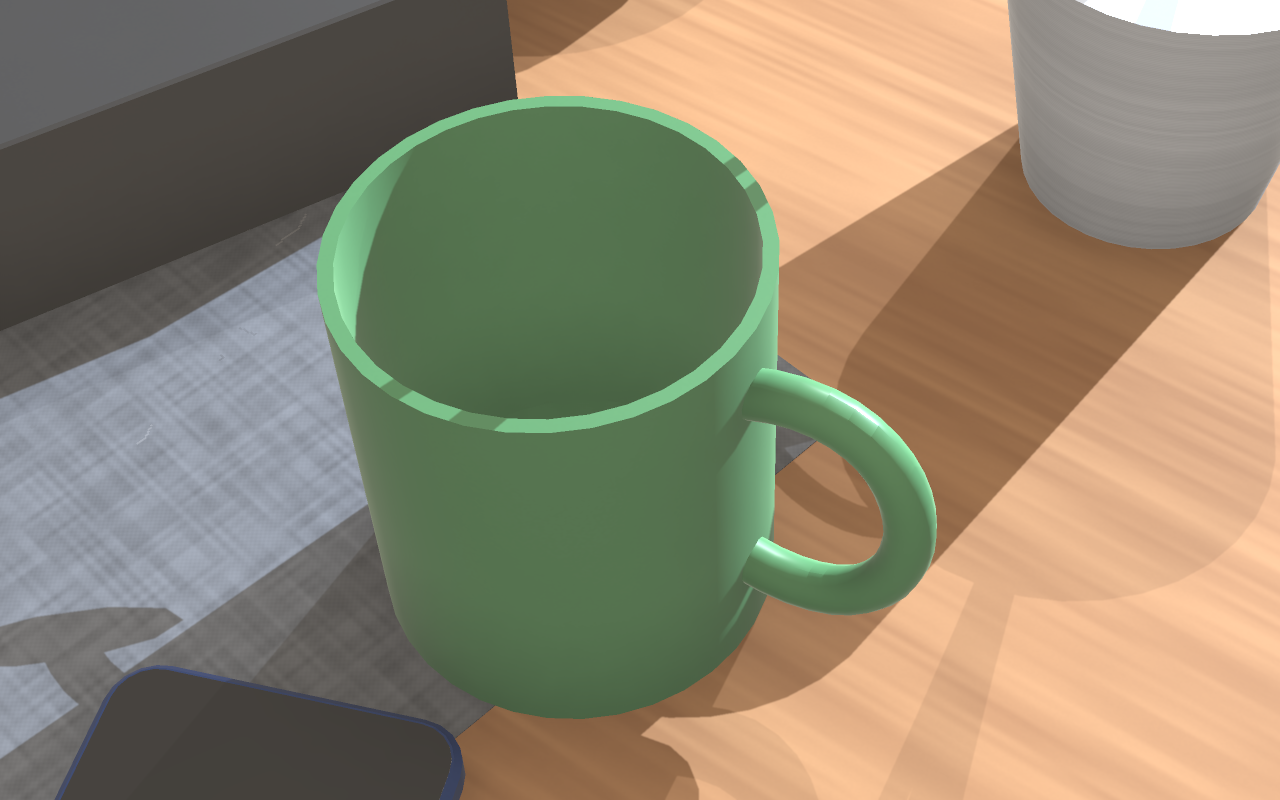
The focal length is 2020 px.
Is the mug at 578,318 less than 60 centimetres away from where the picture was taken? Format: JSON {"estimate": true}
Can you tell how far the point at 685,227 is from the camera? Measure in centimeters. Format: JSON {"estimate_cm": 40.4}
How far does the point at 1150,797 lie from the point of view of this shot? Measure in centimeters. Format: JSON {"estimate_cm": 39.5}
